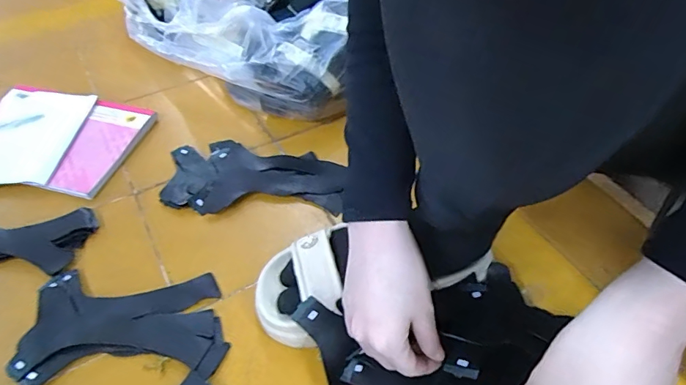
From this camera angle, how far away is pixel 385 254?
0.340m

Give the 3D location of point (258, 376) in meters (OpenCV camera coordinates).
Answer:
(-0.081, 0.177, 0.428)

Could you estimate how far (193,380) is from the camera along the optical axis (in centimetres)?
41.8

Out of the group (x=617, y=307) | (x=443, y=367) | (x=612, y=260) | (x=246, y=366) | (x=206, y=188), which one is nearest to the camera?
(x=617, y=307)

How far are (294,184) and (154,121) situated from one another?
24.6cm

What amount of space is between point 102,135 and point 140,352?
32.7 cm

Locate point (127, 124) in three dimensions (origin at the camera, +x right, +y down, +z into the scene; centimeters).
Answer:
(-30.7, -9.6, 63.9)

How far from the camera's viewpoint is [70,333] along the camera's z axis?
44.5 cm

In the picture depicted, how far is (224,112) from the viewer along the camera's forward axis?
27.66 inches

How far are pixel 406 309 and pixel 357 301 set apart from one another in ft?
0.128

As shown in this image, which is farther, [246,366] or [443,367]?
[246,366]

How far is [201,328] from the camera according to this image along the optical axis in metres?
0.453

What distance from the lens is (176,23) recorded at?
2.148ft

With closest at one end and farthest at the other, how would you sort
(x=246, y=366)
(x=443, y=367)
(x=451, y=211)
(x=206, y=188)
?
1. (x=451, y=211)
2. (x=443, y=367)
3. (x=246, y=366)
4. (x=206, y=188)

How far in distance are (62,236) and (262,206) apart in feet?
0.774

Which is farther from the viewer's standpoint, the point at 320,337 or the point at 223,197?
the point at 223,197

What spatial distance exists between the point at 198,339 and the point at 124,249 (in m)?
0.162

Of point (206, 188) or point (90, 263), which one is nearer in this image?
point (90, 263)

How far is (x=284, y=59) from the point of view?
608 mm

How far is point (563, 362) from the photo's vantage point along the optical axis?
27.5 centimetres

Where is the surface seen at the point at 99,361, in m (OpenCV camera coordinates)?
(-0.241, 0.167, 0.433)

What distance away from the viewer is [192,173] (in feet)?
1.905

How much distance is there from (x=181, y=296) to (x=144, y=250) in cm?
8.7
